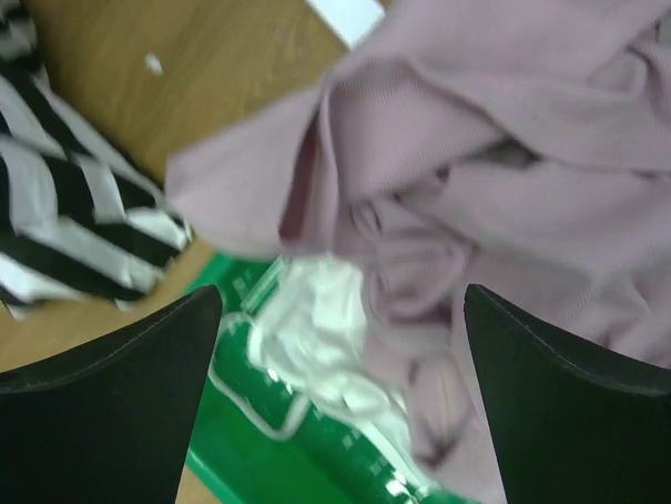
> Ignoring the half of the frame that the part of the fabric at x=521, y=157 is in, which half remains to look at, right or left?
left
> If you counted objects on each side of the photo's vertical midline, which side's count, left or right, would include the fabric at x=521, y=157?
right
